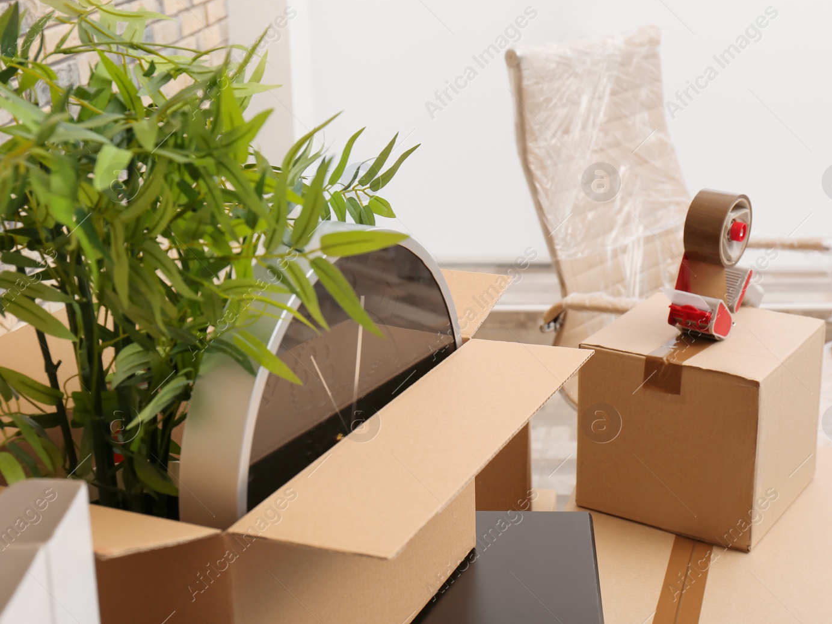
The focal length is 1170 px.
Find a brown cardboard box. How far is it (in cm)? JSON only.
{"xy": [699, 423], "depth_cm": 160.9}
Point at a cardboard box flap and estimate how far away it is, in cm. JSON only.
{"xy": [416, 452], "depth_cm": 112.5}
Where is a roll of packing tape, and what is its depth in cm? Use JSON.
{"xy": [717, 227], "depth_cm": 159.6}
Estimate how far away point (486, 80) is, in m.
3.005
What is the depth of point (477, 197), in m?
3.117
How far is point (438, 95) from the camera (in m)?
3.026
